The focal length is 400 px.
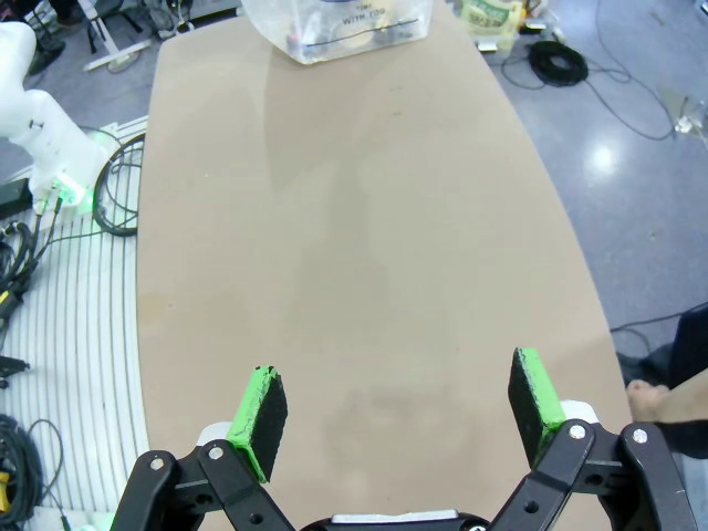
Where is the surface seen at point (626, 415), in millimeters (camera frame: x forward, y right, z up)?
(408, 350, -183)

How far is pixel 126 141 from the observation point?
0.748 m

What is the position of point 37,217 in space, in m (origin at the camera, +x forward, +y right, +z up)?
(0.678, -0.701, 0.122)

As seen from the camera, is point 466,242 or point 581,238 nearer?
point 466,242

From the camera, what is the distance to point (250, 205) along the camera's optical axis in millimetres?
527

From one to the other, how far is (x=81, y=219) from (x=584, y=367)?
933mm

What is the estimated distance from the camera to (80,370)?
23.60 inches

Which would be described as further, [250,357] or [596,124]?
[596,124]

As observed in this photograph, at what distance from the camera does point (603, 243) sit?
56.52 inches

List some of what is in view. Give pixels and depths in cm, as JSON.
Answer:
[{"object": "bag", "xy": [337, 28], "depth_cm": 56.6}]

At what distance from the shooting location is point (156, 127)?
0.588m

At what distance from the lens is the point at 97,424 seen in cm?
56.6

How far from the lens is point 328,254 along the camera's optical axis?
0.497 metres

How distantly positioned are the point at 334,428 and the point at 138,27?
2439 mm

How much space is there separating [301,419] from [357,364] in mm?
91

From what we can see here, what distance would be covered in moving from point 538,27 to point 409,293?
208.9 cm

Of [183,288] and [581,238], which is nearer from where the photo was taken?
[183,288]

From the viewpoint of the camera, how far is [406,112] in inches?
22.57
